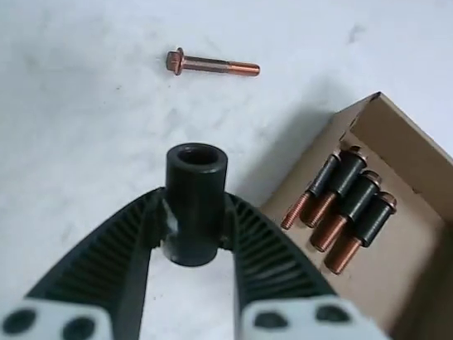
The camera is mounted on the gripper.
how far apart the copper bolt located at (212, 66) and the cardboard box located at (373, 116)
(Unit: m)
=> 0.125
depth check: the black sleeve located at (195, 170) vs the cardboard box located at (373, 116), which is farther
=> cardboard box
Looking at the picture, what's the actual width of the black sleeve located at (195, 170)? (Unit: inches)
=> 0.7
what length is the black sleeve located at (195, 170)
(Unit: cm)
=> 4.2
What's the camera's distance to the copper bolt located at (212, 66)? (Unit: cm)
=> 27.8
